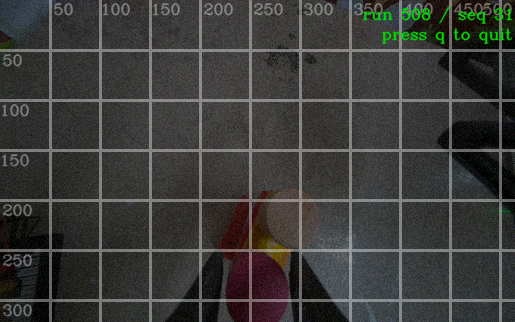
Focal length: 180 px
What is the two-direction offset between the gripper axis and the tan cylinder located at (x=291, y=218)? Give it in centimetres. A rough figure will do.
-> right by 2cm; up by 2cm
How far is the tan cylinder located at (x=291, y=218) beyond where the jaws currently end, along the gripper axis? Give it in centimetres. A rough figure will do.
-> 1cm
